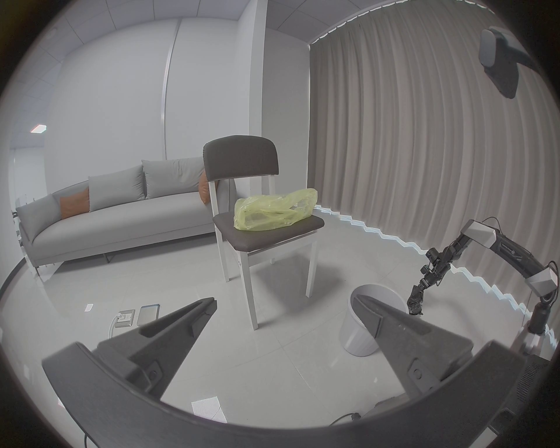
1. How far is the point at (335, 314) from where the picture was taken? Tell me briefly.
Looks like 65.8 cm.
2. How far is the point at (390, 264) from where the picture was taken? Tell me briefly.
Looks like 100.3 cm.
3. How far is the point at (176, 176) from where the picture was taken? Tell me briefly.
Looks like 129.8 cm.
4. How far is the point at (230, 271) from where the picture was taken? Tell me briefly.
Looks like 96.4 cm.
